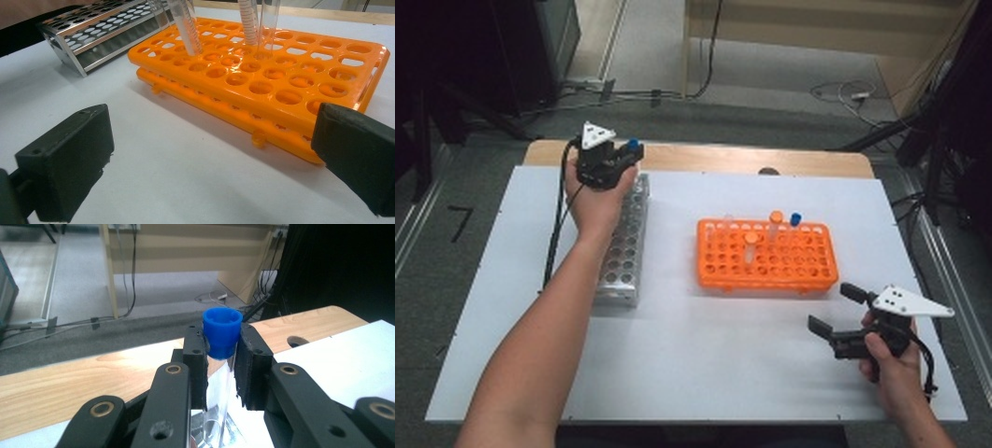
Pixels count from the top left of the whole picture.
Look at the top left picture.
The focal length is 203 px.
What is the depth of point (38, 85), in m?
0.330
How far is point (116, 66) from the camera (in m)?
0.334
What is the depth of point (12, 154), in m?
0.223
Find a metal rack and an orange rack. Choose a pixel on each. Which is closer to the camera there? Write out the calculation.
Metal rack: pixel (93, 28), depth ~ 32.6 cm
Orange rack: pixel (261, 79), depth ~ 16.7 cm
Compare the depths: 16.7 < 32.6
Answer: orange rack
